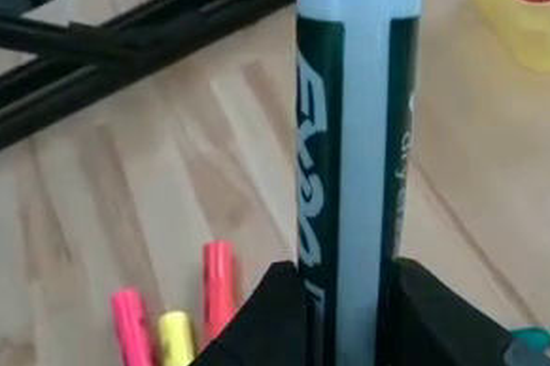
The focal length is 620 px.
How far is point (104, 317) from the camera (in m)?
0.399
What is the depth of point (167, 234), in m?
0.424
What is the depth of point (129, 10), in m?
0.590
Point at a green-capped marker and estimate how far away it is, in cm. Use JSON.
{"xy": [354, 138], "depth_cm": 8.6}
